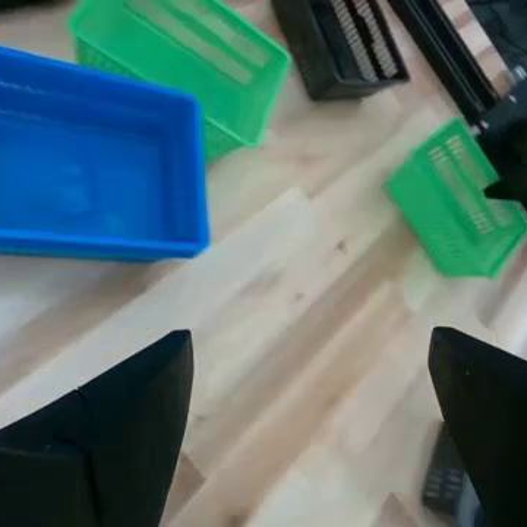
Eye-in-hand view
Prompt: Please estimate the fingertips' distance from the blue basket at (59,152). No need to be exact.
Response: Roughly 11 inches.

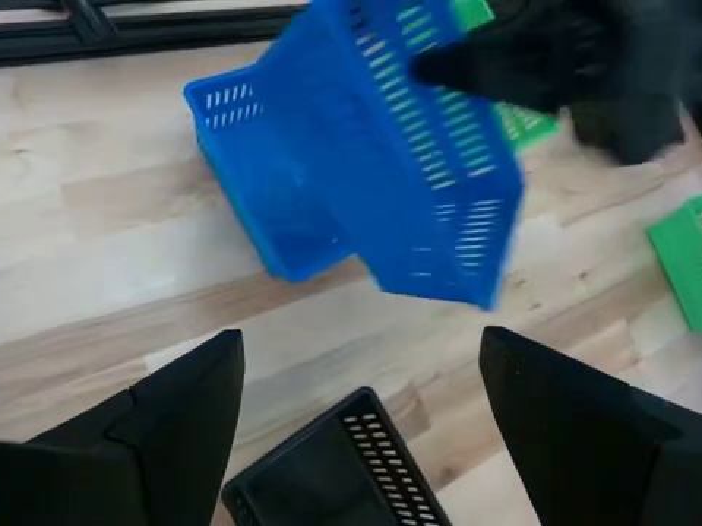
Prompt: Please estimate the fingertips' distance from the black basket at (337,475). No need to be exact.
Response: Roughly 11 inches.

